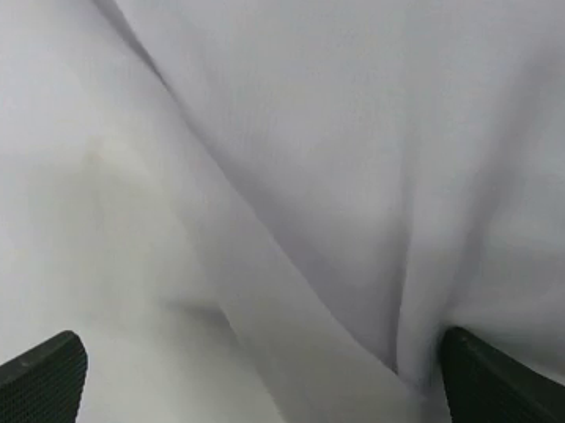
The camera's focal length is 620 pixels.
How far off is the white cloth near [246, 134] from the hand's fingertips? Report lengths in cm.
5.0 cm.
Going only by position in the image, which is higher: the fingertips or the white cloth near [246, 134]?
The white cloth near [246, 134].
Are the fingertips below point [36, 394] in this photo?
No.
